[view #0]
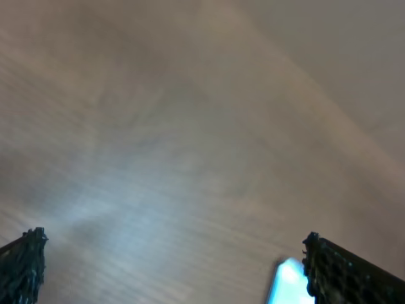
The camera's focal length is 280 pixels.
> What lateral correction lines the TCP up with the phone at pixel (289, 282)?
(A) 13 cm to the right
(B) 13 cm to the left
A
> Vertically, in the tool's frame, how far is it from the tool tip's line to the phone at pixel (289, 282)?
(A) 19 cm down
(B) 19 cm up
A
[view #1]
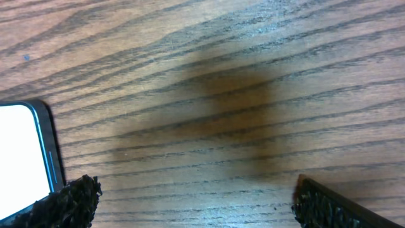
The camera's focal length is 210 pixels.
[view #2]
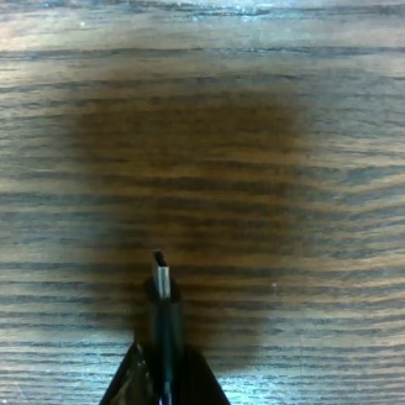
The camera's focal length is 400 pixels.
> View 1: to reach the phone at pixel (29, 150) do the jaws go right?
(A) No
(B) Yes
A
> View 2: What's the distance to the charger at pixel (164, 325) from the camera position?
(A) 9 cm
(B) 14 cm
A
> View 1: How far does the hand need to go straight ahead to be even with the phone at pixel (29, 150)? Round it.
2 cm
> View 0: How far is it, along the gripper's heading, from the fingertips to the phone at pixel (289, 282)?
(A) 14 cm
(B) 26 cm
A
